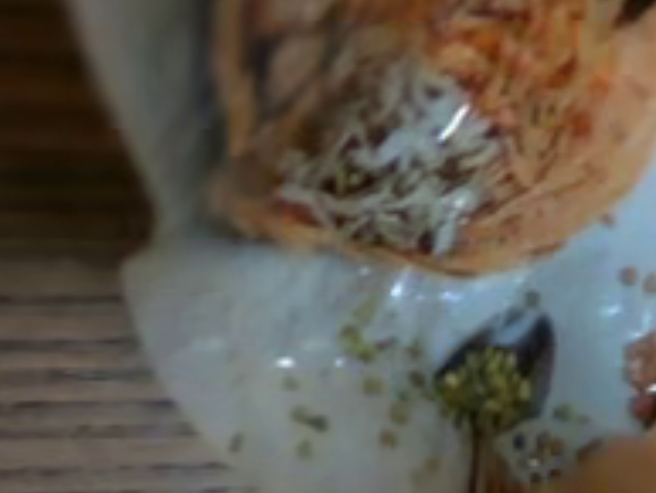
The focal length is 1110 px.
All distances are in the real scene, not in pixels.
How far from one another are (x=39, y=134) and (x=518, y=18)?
3.7 cm

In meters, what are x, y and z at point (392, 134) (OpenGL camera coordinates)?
(0.005, 0.009, -0.091)

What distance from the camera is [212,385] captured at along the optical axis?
0.340ft

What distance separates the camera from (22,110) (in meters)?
0.09

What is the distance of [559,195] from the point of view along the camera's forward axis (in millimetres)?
95

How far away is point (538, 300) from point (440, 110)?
2.2 centimetres

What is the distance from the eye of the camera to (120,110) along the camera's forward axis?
8.7cm

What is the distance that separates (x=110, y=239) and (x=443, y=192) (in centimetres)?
2.7

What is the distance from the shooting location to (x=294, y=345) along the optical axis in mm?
102

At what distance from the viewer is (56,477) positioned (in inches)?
4.04

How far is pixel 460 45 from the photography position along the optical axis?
0.287ft

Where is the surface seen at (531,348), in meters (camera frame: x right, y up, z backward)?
(0.019, -0.010, -0.102)

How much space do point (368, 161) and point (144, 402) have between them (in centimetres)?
2.8

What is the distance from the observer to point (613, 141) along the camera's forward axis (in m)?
0.09

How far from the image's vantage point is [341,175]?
0.09 m

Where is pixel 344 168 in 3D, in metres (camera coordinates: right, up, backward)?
(0.002, 0.006, -0.092)

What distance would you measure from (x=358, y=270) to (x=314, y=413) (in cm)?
1.5
